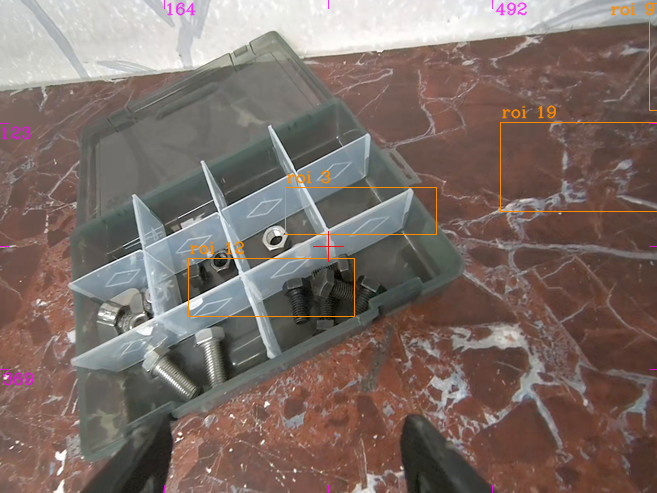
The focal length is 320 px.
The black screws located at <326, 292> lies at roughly 10.3 inches from the camera.
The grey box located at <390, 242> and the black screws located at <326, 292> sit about 3.2 inches from each other.
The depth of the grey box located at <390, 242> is 12.0 inches.
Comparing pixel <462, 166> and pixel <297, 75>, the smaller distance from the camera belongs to pixel <462, 166>.
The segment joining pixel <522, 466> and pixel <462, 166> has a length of 9.1 inches.
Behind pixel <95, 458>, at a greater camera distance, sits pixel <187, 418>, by 2.0 inches.
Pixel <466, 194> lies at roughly 12.7 inches from the camera.
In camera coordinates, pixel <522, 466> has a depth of 9.1 inches.
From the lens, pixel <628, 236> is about 11.6 inches away.
